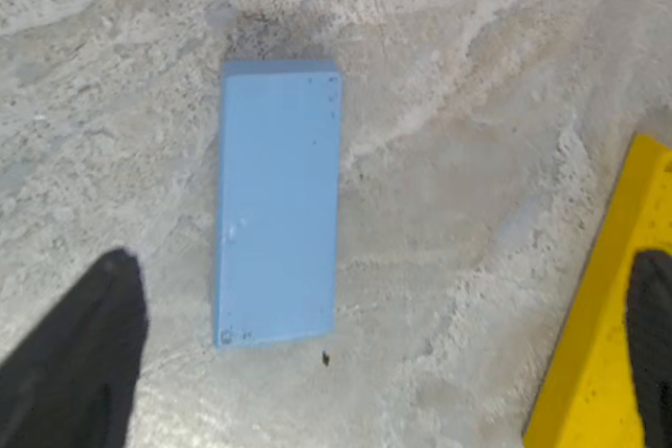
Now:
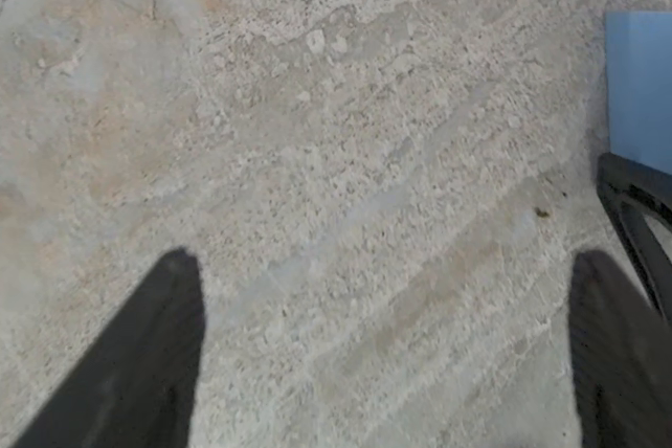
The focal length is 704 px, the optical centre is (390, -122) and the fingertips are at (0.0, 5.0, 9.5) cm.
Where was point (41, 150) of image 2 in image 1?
out of view
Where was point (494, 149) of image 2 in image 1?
[28, 251]
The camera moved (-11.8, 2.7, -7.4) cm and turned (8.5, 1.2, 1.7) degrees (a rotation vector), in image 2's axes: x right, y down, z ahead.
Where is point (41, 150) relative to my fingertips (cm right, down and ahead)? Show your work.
Same point in image 1: out of view, so can't triangulate
Depth by eye ≈ 18.2 cm
Right of the camera ≈ -9.0 cm
Down from the camera ≈ 6.6 cm
From the fingertips = (right, down, depth) − fingertips = (-9.0, 6.6, 18.2) − (0.0, 5.0, 9.5) = (-9.0, 1.6, 8.7) cm
Between the fingers? no
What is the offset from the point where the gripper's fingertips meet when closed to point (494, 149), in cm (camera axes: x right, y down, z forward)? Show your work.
Same point in image 1: (28, 251)
Lens distortion: small
Without the rotation = (28, 251) rotated by (-8.5, -1.2, -1.7) degrees = (-14, 416)
Parallax in x = -14 − 494 = -508 px
Pixels from centre = -14 − 390 = -404 px
Depth = (focal length × move right − pixels from centre × move ahead) / parallax = (704 × (-11.8) − (-404) × (-7.4)) / (-508) = (-8307.2 − 2989.6) / (-508) = -11296.8 / (-508) = 22.2 cm
Right of the camera ≈ 3.3 cm
Down from the camera ≈ 8.0 cm
From the fingertips = (right, down, depth) − fingertips = (3.3, 8.0, 22.2) − (0.0, 5.0, 9.5) = (3.3, 3.0, 12.7) cm
Between the fingers? no
